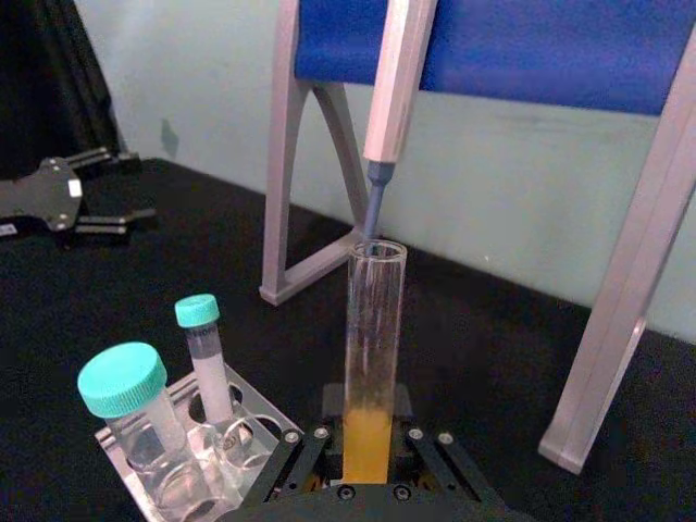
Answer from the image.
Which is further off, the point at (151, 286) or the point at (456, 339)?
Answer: The point at (151, 286)
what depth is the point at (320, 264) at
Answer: Approximately 0.458 m
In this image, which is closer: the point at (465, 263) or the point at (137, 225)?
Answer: The point at (137, 225)
